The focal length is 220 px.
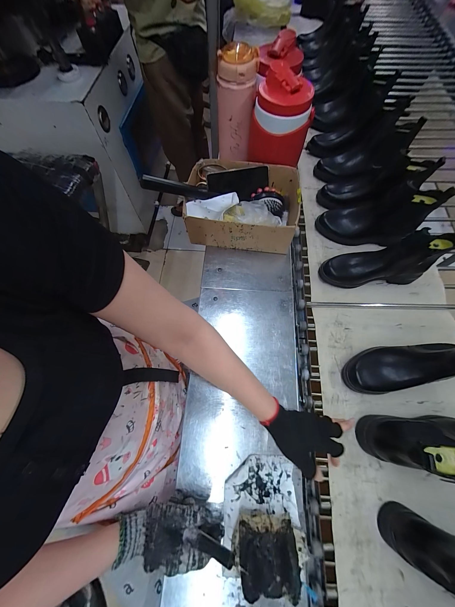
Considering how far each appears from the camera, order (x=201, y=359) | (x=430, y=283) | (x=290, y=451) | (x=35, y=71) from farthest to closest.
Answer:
1. (x=35, y=71)
2. (x=430, y=283)
3. (x=290, y=451)
4. (x=201, y=359)

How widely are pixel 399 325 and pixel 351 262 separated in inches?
7.53

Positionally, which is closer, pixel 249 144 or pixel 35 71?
pixel 249 144

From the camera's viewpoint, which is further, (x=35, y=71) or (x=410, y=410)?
(x=35, y=71)

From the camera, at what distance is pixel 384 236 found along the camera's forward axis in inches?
23.25

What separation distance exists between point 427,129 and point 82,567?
1.470m

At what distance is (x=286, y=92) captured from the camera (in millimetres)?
480

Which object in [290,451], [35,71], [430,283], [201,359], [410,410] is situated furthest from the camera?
[35,71]

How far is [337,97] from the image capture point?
0.760 metres

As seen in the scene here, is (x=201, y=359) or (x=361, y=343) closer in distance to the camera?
(x=201, y=359)

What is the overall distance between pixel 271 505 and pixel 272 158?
76.1 centimetres

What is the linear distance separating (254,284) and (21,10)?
3.679 feet

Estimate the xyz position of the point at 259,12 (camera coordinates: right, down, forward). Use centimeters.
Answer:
(14.3, -128.4, 98.1)

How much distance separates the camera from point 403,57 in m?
0.972

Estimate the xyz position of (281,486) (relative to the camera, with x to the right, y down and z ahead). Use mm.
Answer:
(98, 328, 399)

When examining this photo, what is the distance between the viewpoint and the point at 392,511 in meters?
0.394

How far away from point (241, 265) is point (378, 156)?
51.9 cm

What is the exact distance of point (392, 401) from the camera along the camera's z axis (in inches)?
18.61

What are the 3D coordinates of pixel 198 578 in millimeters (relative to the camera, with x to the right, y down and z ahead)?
(-47, 440, 357)

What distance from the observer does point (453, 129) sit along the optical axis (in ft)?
2.748

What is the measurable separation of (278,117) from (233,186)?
0.174 metres

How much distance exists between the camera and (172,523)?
339 millimetres

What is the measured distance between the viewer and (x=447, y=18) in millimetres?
1181
